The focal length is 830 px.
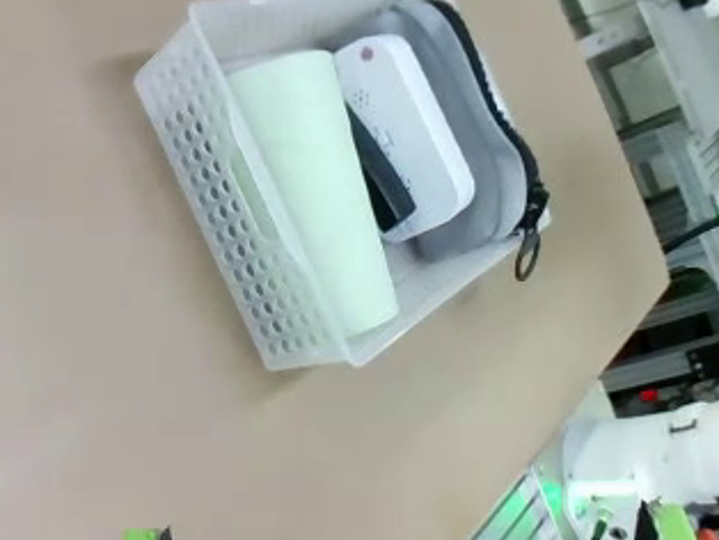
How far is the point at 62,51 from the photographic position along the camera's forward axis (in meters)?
0.44

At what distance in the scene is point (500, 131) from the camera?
57.4cm

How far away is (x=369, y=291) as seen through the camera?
0.49 metres

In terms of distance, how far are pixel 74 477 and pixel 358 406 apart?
0.689 ft

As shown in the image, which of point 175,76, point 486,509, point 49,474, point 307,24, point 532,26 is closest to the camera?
point 49,474

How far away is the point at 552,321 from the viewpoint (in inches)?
29.86

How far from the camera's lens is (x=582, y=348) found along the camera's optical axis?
31.05 inches

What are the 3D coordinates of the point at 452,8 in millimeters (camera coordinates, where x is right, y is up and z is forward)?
(68, 191, 585)

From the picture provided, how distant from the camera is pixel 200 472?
43.4 centimetres

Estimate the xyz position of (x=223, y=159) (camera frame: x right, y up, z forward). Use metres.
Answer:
(-0.074, 0.060, 0.443)

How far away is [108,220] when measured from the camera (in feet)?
1.42

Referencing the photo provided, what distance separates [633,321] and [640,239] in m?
0.13

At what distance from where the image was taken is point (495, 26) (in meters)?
0.84

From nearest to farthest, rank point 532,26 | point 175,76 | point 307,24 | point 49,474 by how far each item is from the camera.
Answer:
point 49,474 → point 175,76 → point 307,24 → point 532,26

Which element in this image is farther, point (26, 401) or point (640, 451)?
point (640, 451)

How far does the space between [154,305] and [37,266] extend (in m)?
0.07

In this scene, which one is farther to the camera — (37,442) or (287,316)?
(287,316)

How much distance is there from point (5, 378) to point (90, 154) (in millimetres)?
136

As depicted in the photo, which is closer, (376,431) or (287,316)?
(287,316)

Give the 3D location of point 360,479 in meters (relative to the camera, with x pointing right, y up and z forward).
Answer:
(0.001, -0.134, 0.520)

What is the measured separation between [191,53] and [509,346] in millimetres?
385

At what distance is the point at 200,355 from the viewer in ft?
1.49

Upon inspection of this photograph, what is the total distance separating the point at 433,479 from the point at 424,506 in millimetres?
22
